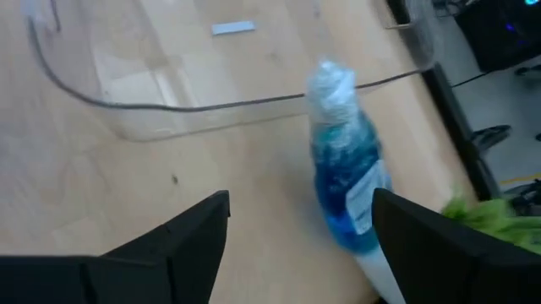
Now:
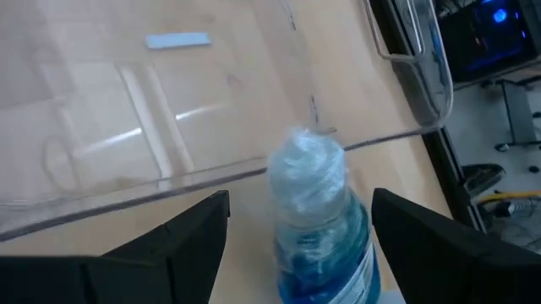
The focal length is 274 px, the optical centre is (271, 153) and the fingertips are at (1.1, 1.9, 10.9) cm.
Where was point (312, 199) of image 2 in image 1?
[333, 101]
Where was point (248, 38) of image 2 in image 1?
[284, 24]
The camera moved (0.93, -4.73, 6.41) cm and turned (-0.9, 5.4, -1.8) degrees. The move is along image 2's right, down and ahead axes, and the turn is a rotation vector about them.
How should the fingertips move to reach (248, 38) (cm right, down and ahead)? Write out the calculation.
In image 1: (284, 24)
Lens distortion: small
Without the rotation = (284, 24) rotated by (0.9, -5.4, 1.8) degrees = (262, 19)
Shift in y = 19 - 38 = -19 px
Pixels from centre = 19 - 153 = -134 px
Depth = (focal length * move down - pixels from centre * move ahead) / shift = (274 * (-4.73) - (-134) * 6.41) / (-19) = (-1296.02 - (-858.94)) / (-19) = -437.08 / (-19) = 23.0 cm
Right of the camera = (x - centre x) * depth / focal length = (248 - 271) * 23.0 / 274 = -1.9 cm
Down from the camera = (y - centre y) * depth / focal length = (38 - 153) * 23.0 / 274 = -9.7 cm
From the fingertips = (right, down, depth) - fingertips = (-1.9, -9.7, 23.0) - (1.1, 1.9, 10.9) = (-3.0, -11.6, 12.1) cm
Would the fingertips close on that exact spot? no
